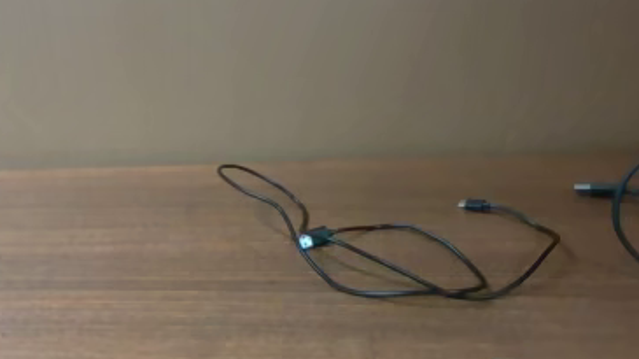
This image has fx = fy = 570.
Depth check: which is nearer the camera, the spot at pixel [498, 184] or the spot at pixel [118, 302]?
spot at pixel [118, 302]

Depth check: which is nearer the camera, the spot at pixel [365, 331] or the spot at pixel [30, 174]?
spot at pixel [365, 331]

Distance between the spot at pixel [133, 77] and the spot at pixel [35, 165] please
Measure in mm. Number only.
165

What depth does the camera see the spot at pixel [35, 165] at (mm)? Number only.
623

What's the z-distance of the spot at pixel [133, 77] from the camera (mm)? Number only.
592

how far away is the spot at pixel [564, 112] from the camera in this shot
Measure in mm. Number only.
662

